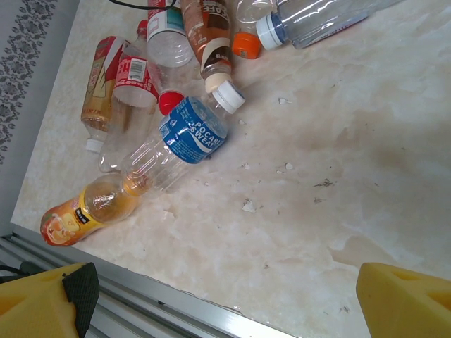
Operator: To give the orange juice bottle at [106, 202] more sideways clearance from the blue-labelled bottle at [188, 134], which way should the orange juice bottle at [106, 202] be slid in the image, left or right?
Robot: left
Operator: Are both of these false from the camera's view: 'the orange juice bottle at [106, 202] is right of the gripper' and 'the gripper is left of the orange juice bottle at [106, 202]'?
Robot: yes
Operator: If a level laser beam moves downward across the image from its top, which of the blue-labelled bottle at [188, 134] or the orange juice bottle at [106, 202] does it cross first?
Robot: the blue-labelled bottle
